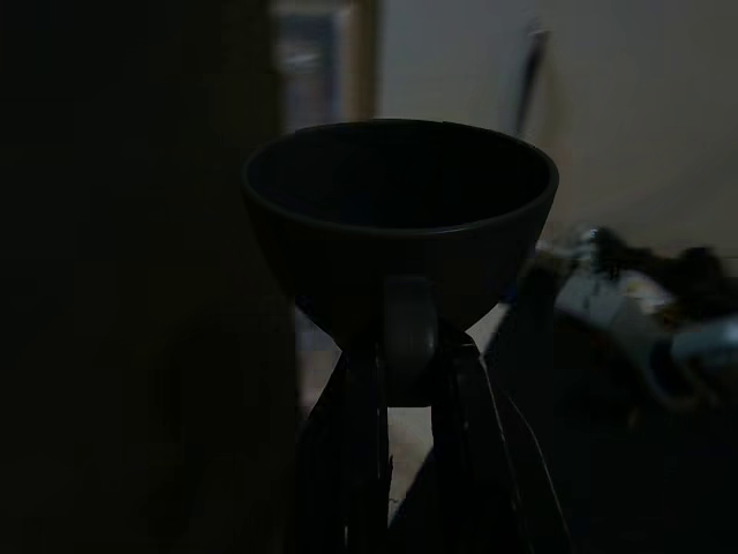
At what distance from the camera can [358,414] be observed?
7.4 centimetres

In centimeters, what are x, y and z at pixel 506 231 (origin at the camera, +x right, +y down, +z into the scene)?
(3.2, -1.1, 10.8)

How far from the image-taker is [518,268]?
0.13 metres

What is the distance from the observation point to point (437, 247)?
10.2 centimetres

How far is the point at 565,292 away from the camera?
0.41m

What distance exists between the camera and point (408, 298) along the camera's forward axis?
9.7cm

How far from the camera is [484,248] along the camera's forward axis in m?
0.11

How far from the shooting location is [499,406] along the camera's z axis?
0.08 meters

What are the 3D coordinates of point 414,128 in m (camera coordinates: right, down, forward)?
(0.018, -0.058, 0.178)

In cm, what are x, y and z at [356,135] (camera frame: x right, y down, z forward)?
(-0.5, -5.5, 17.9)

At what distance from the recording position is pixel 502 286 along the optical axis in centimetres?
12.6

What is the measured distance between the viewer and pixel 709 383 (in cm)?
33.4

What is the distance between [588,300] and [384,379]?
36.8 cm
